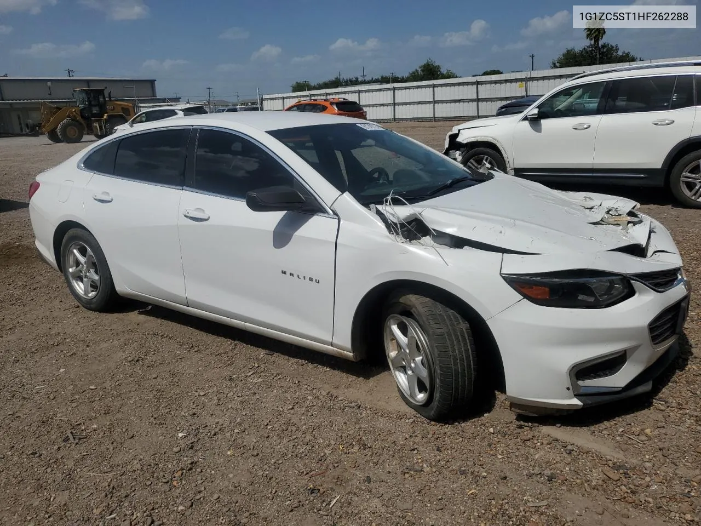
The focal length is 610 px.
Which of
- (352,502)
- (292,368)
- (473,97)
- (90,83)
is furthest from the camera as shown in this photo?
(90,83)

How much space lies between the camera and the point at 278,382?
12.4 ft

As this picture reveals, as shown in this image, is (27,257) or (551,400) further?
(27,257)

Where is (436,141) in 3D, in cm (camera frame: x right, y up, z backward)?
(273, 389, -1939)

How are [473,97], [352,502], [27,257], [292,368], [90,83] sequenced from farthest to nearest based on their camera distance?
[90,83], [473,97], [27,257], [292,368], [352,502]

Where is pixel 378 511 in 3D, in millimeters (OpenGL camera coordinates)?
(121, -1062, -2600)

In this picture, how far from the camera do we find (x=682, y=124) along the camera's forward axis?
24.7 ft

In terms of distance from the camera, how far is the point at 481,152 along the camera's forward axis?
929 centimetres

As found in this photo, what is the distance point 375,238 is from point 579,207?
136 centimetres

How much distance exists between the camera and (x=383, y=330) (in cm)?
350

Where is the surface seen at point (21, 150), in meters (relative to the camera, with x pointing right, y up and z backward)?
(-14.95, 5.12, -27.64)

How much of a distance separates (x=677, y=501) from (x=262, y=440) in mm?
1936

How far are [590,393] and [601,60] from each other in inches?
2198

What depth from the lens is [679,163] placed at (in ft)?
24.9

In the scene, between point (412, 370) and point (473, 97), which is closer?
point (412, 370)

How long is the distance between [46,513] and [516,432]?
7.37 feet

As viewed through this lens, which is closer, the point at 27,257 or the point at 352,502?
the point at 352,502

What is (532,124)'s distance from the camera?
8.85 m

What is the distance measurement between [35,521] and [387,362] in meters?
2.08

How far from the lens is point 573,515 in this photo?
2490 mm

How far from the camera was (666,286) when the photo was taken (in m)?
3.05

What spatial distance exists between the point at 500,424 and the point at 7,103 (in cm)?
5890

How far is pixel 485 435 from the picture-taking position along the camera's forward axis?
121 inches
